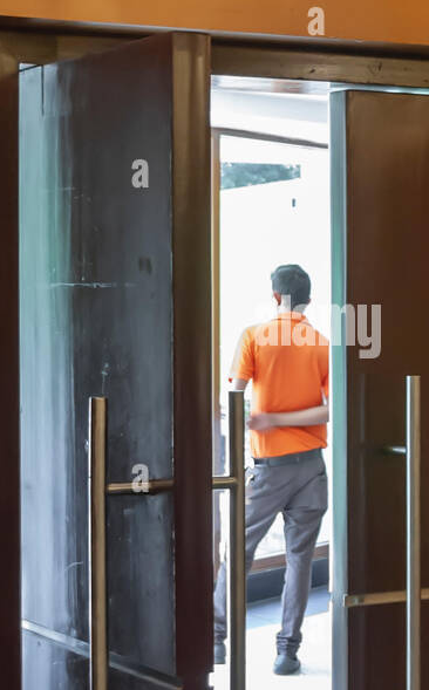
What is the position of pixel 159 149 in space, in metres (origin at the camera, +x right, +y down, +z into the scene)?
(-0.09, -0.31, 2.42)

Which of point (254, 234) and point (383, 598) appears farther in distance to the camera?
point (254, 234)

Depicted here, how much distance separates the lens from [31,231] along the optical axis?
2807 millimetres

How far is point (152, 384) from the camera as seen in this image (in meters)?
2.45

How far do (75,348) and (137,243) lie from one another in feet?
0.91

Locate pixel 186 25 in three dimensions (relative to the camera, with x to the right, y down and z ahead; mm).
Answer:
(-49, -586, 2791)

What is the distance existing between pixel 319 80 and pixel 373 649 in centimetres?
118

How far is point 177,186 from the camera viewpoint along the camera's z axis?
2389mm

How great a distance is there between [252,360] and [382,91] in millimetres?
2326

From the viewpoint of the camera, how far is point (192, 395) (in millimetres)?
2389

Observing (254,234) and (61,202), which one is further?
(254,234)

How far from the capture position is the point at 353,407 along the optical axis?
10.2 feet

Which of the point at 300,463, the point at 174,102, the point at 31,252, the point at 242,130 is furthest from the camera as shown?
the point at 242,130

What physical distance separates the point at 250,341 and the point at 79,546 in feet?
8.86

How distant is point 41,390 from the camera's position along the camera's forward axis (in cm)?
279

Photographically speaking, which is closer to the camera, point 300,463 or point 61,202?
point 61,202

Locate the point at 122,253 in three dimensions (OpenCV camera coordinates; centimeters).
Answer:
(-15, -15, 254)

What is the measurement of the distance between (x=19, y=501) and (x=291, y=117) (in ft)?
13.5

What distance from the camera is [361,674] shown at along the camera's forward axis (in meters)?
3.13

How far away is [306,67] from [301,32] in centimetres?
9

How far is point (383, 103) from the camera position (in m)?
3.09

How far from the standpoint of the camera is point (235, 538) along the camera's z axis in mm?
2405

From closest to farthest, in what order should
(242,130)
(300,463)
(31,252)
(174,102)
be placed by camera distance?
1. (174,102)
2. (31,252)
3. (300,463)
4. (242,130)
